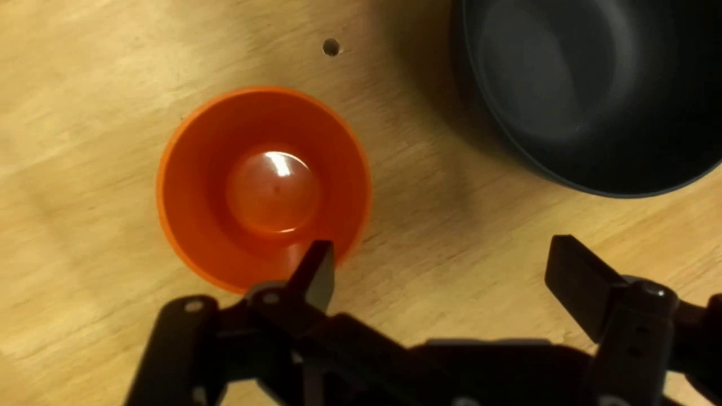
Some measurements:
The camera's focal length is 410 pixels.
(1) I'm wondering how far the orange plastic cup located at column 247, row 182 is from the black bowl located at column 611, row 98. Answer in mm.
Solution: 231mm
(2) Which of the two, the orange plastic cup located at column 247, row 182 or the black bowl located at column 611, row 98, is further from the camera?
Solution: the black bowl
